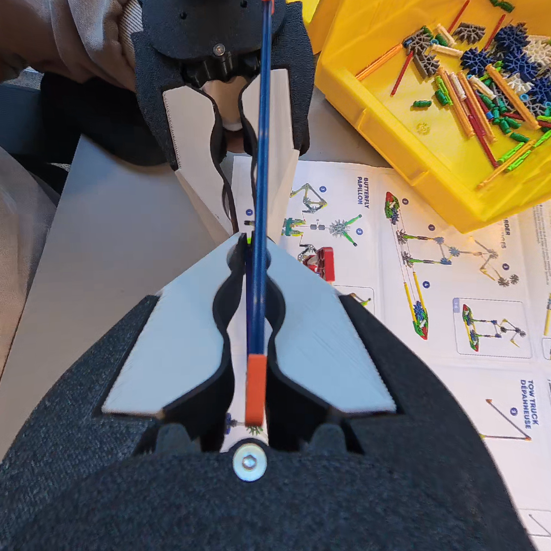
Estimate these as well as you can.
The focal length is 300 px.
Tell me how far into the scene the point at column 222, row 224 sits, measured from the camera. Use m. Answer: 0.156 m
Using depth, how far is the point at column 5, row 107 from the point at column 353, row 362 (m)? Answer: 0.494 m
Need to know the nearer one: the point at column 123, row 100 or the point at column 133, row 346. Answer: The point at column 133, row 346
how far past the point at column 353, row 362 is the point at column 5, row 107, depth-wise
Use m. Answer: 0.264 m
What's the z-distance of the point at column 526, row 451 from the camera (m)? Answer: 0.277 m
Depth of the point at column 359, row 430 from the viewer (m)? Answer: 0.063 m
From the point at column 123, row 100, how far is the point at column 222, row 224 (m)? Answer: 0.221 m
